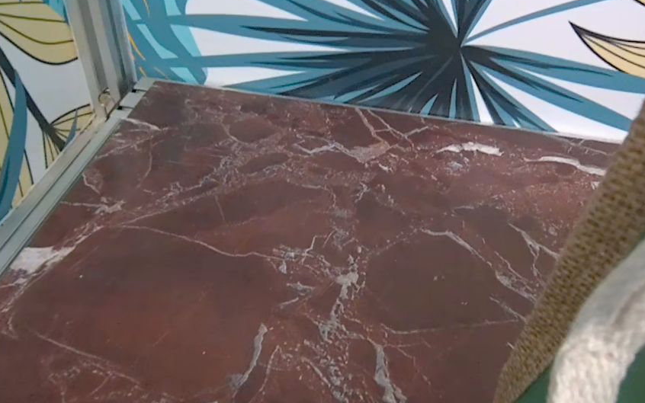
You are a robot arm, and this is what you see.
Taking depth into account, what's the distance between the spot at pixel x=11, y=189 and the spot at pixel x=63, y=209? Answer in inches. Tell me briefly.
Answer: About 3.9 inches, straight-line.
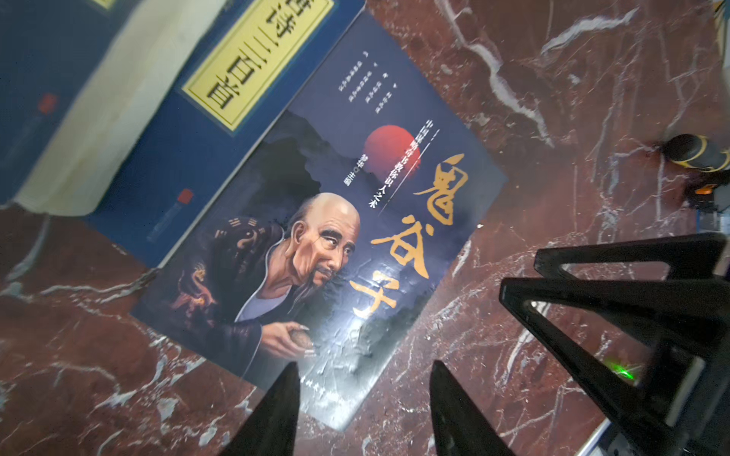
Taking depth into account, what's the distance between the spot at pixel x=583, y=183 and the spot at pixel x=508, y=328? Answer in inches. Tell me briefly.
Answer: About 5.9 inches, straight-line.
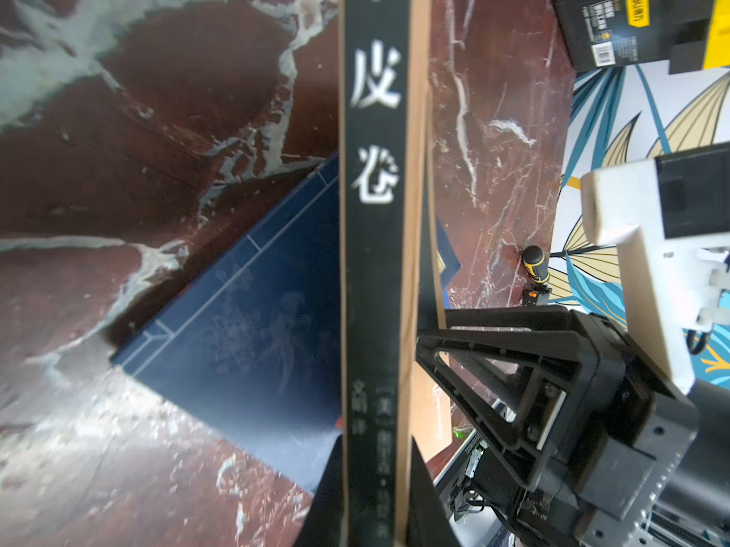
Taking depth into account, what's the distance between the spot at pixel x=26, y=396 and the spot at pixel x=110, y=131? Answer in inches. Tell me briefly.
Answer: About 3.8 inches, straight-line.
